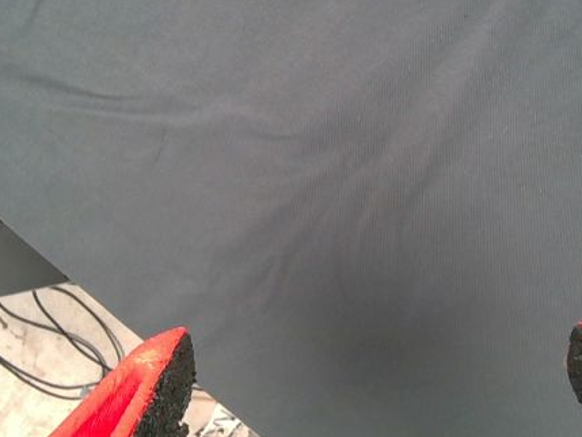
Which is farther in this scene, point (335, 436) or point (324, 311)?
point (335, 436)

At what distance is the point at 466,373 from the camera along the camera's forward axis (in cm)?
29.1

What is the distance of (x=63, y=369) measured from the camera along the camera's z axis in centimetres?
139.2

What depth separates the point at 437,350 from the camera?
286mm

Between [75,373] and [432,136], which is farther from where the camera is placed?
[75,373]

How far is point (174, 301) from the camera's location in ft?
0.92

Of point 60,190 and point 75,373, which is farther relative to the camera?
point 75,373

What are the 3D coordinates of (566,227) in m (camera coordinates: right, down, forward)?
(0.144, 0.005, 0.261)

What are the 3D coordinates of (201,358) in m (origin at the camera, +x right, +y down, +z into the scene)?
(-0.048, 0.077, 0.291)

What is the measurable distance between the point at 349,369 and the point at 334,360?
11mm

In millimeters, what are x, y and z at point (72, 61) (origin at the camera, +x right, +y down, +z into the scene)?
(-97, -70, 241)

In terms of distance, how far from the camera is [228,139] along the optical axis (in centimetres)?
25.1

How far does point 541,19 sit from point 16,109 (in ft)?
0.80

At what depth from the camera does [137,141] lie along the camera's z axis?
0.25 meters

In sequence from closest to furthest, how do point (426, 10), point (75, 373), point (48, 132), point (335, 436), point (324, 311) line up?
1. point (426, 10)
2. point (48, 132)
3. point (324, 311)
4. point (335, 436)
5. point (75, 373)

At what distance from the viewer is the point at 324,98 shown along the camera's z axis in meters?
0.24

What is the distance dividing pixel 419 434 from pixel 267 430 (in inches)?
3.53

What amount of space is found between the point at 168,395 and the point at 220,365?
21.3 cm

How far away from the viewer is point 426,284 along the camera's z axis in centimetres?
27.3

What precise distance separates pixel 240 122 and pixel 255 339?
117 millimetres

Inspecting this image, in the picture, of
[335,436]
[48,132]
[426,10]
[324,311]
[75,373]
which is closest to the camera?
[426,10]

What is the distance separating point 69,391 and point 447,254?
1393 millimetres

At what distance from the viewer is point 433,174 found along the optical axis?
0.25 metres
